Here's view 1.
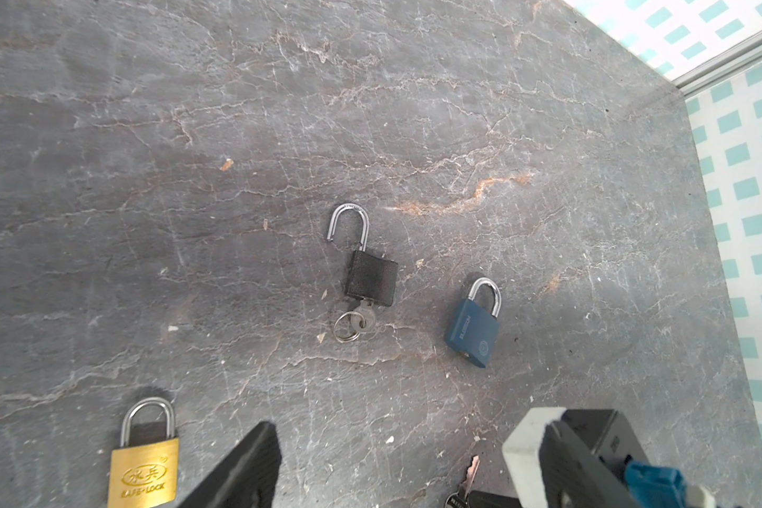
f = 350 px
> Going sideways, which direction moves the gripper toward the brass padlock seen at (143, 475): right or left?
left
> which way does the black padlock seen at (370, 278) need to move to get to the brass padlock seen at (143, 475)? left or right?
left
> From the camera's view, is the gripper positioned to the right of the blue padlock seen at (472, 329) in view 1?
no
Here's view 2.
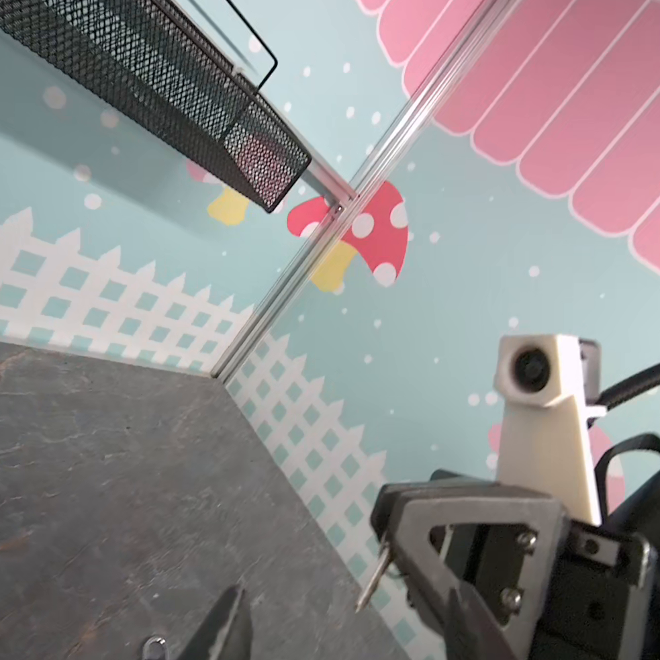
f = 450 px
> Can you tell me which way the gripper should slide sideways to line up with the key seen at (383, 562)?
right
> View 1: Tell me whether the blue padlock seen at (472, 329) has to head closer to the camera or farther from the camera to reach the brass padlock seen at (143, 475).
closer
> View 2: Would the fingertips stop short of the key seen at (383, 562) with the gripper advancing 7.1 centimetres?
no
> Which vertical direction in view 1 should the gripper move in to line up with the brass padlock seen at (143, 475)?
down
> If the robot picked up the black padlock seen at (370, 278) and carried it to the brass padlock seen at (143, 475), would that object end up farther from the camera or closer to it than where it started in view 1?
closer
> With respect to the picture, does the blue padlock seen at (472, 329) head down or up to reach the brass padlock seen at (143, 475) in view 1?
down
